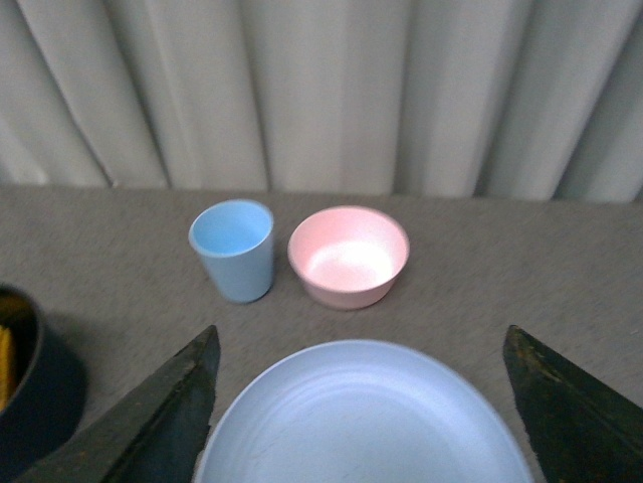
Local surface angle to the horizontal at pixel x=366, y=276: 6°
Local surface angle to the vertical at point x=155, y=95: 1°
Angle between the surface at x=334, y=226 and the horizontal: 68°
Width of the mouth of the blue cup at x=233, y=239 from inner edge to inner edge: 0.07 m
